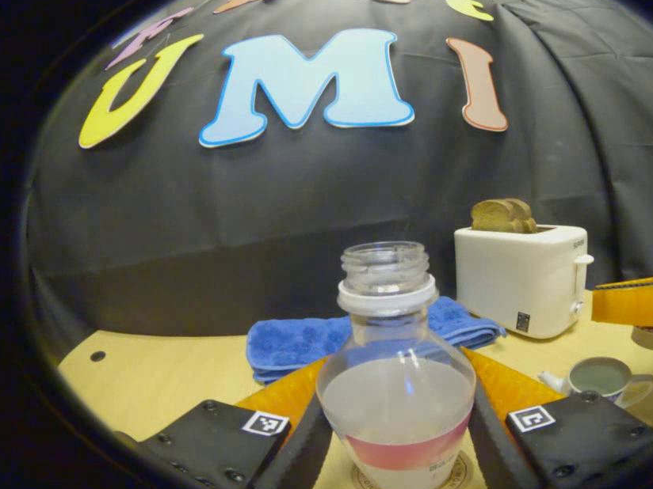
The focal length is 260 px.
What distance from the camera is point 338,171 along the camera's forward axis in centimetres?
39.5

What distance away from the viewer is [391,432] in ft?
0.195

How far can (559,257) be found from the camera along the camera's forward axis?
0.218m

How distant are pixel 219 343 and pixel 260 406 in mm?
415

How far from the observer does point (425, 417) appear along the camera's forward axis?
0.059 m

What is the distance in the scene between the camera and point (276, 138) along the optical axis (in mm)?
381

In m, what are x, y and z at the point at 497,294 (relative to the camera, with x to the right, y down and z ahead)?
(0.259, 0.092, 0.319)

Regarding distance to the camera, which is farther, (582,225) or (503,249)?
(582,225)

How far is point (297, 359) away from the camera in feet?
0.981

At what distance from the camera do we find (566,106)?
1.206ft

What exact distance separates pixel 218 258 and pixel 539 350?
524 mm

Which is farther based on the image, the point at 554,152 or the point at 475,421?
the point at 554,152

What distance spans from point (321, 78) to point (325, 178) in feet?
0.732

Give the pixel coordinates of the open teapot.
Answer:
[601,377]

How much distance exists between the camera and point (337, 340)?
333 mm

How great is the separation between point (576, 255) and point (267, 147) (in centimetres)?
50.4

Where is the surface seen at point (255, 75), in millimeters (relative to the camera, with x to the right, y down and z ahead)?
(-162, -352, 366)

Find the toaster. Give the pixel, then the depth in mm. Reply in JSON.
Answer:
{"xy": [521, 277], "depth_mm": 267}

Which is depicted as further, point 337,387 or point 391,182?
point 391,182
